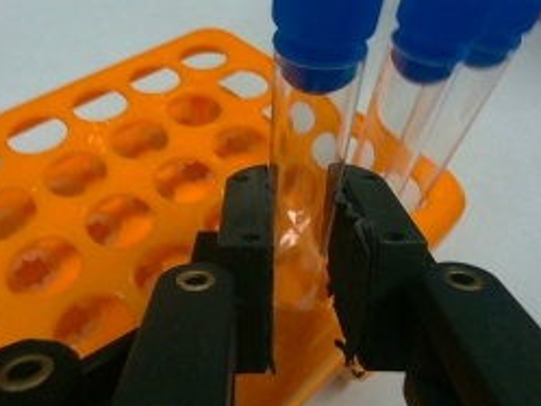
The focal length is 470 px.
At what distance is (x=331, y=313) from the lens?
104mm

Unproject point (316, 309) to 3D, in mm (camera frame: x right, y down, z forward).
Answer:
(10, 23, 103)

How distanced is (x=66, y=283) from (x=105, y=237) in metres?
0.02

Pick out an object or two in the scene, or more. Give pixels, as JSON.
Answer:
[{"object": "clear blue-capped test tube", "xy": [313, 94]}]

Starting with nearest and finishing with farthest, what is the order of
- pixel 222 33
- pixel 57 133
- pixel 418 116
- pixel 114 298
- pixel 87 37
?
pixel 418 116
pixel 114 298
pixel 222 33
pixel 57 133
pixel 87 37

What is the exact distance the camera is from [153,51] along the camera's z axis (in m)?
0.18

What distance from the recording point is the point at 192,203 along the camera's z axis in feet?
0.44

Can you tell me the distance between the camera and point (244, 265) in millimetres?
78

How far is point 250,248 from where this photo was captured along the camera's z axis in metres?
0.08

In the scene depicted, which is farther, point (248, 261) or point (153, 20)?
point (153, 20)

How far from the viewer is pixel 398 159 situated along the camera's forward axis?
9.6 centimetres

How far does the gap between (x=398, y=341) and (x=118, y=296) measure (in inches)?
2.64

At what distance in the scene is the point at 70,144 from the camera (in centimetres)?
14.3

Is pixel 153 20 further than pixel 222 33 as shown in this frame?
Yes

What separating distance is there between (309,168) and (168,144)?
0.08 meters

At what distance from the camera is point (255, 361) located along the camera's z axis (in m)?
0.08

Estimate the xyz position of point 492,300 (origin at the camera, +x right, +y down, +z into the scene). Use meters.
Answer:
(0.031, 0.014, 0.068)
